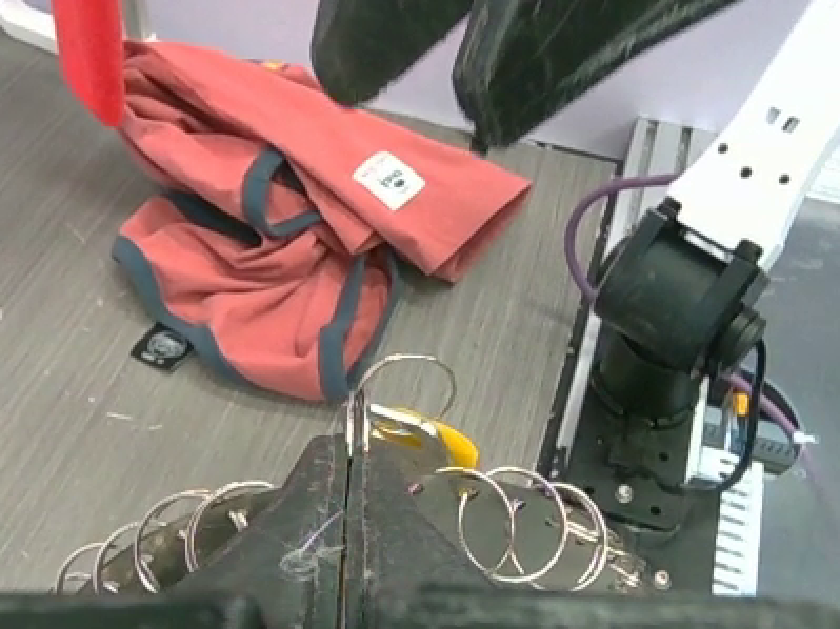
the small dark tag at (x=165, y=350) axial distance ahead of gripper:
289 millimeters
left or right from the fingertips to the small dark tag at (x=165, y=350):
left
